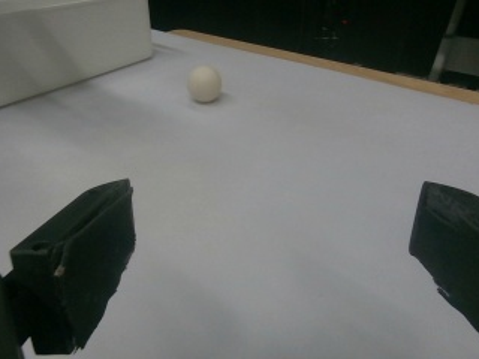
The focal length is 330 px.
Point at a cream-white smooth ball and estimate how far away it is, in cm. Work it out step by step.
Pixel: (205, 80)
Edge pixels: (204, 66), (204, 102)
Size in pixels = 102 - 66 = 36 px
Real size ~ 3.9 cm
Distance = focal length * real size / size in pixels = 330 * 3.9 / 36 = 35.8 cm
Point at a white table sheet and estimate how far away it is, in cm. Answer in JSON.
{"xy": [277, 174], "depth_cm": 26.9}
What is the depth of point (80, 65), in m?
0.42
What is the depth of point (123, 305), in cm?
17.9
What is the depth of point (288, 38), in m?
2.06
